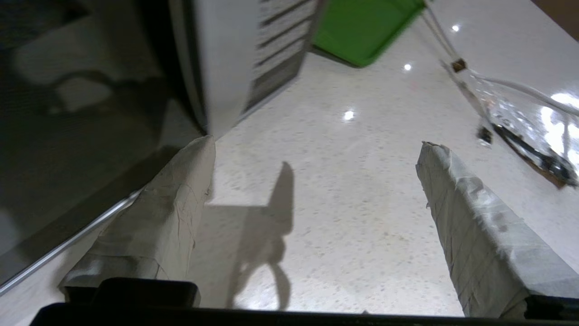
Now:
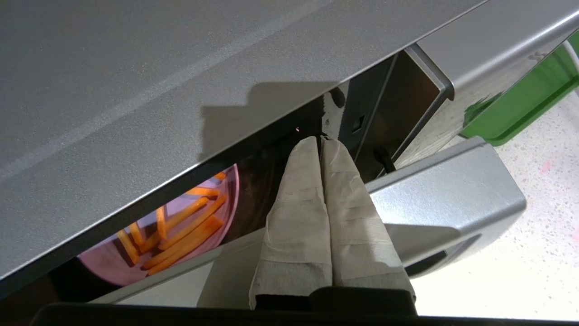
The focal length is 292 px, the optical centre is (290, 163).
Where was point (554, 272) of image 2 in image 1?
hidden
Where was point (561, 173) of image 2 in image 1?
[426, 89]
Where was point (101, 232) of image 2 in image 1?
out of view
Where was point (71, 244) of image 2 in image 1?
out of view
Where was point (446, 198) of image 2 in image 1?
out of view
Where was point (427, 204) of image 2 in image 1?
out of view
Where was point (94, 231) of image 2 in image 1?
out of view
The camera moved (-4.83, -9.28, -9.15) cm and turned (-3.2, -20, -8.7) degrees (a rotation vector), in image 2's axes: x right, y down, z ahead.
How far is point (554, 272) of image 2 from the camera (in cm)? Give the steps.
Match in image 1: hidden, so can't triangulate
Depth by eye ~ 35.5 cm
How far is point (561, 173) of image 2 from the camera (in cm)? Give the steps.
Match in image 1: (426, 89)
Lens distortion: small
Corrected for the turn = (426, 89) rotated by (3.2, 20, 8.7) degrees = (602, 84)
Shift in y = 84 - 173 = -89 px
Pixels from centre = 84 - 163 = -79 px
Depth = (focal length * move down - pixels from centre * move ahead) / shift = (292 * (-9.28) - (-79) * (-9.15)) / (-89) = (-2709.76 - 722.85) / (-89) = -3432.61 / (-89) = 38.6 cm
